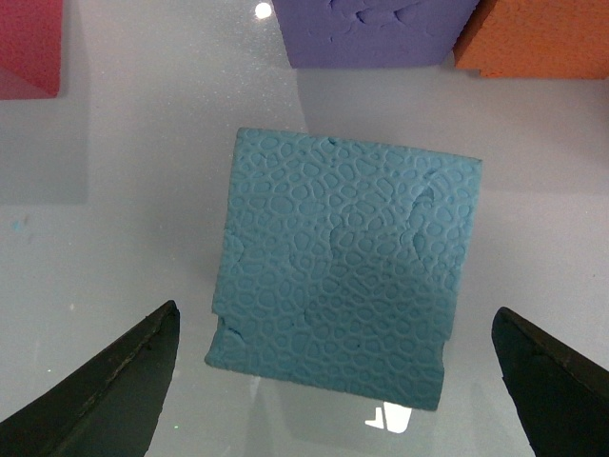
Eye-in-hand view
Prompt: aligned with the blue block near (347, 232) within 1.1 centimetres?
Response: no

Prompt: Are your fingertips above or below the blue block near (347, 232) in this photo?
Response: below

